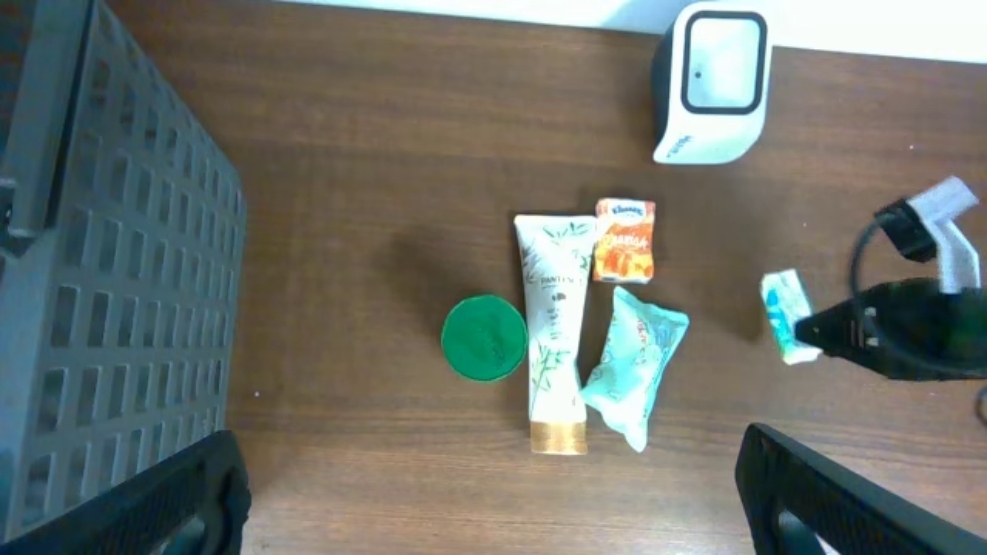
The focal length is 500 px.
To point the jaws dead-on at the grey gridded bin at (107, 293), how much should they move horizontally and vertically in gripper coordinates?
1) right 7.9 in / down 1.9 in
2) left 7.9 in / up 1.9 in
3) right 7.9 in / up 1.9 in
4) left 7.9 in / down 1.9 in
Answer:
4
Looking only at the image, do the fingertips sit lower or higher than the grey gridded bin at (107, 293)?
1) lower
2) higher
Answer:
1
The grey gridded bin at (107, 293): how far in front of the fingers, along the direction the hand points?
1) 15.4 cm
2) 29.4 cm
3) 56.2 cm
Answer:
1
